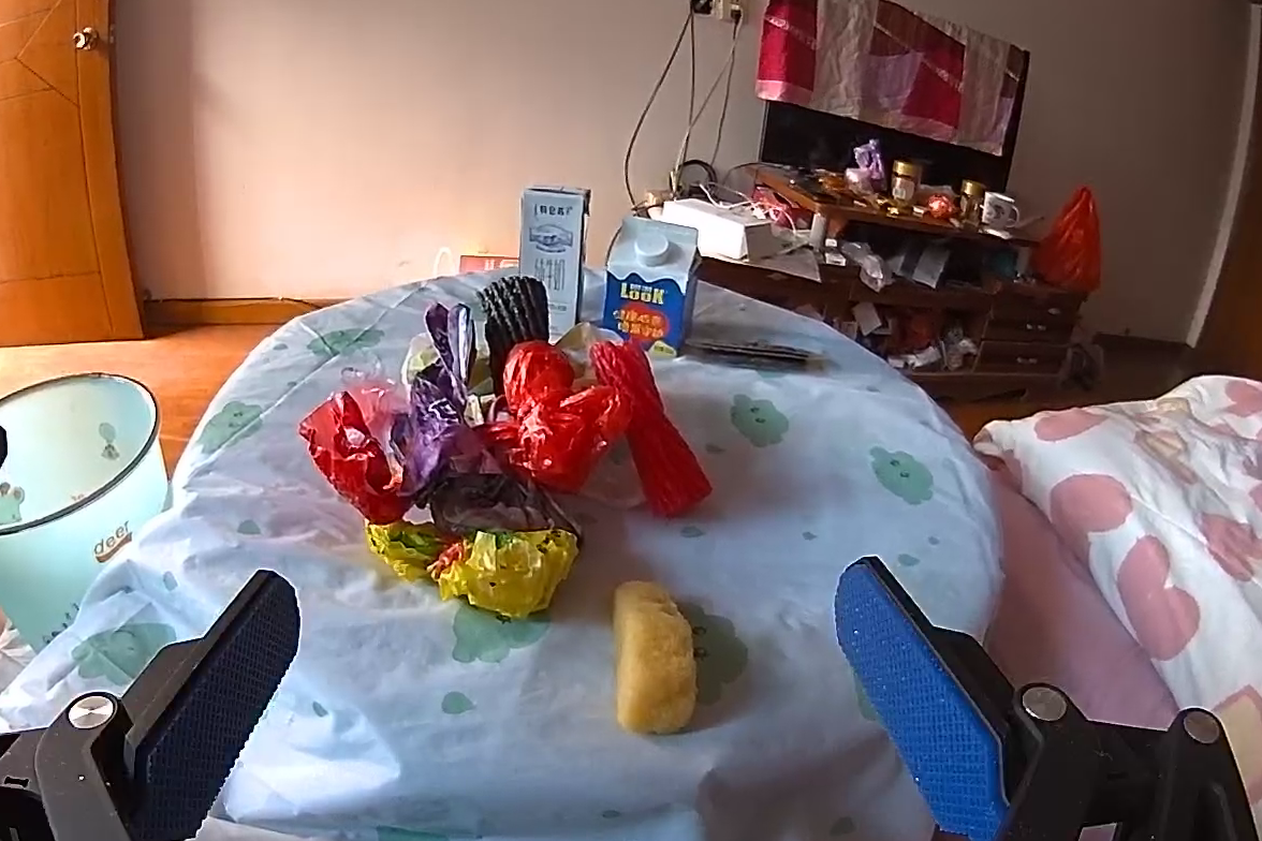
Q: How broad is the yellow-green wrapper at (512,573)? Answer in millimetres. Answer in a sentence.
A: That'd be about 39 millimeters.
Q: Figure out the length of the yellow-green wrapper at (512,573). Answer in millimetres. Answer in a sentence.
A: I'd guess 59 millimeters.
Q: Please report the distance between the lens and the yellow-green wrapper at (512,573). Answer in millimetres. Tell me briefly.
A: Close to 284 millimeters.
